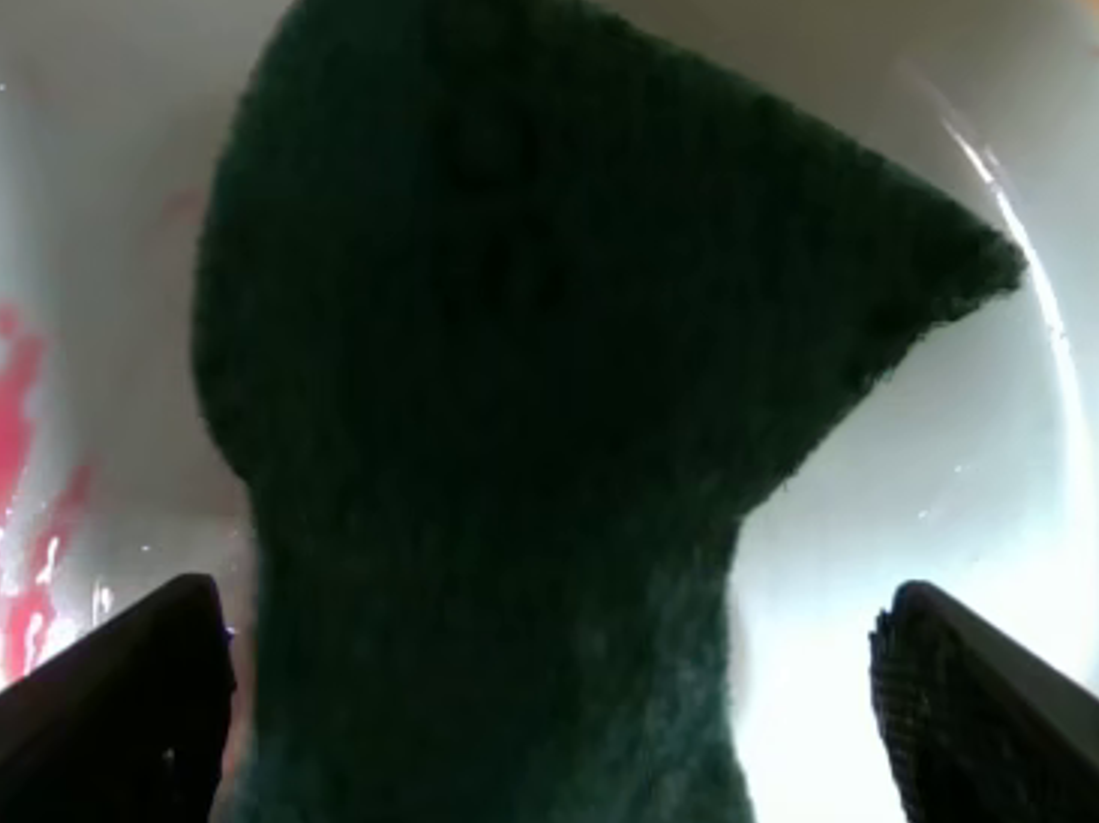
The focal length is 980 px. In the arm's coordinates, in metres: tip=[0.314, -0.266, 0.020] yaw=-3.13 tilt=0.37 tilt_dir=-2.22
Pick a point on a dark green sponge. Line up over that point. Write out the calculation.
Dark green sponge: at (547, 316)
Going straight down, the gripper lands at: (544, 632)
Offset right in the picture ≈ -0.002 m
Offset up in the picture ≈ 0.033 m
Picture right, in the arm's axes = (cos(yaw), sin(yaw)) = (cos(-3.13), sin(-3.13)) = (-1.000, -0.012)
Picture up, in the arm's axes = (-sin(yaw), cos(yaw)) = (0.012, -1.000)
Move = offset right × picture right + offset up × picture up = -0.002 × (-1.000, -0.012) + 0.033 × (0.012, -1.000) = (0.002, -0.033) m
Target = tip + move = (0.314, -0.266) + (0.002, -0.033) = (0.316, -0.299) m
Distance to move = √(0.002² + (-0.033)²) = 0.033 m
Lined up to begin with (within 0.02 m)? 0.033 ≥ 0.02, so no
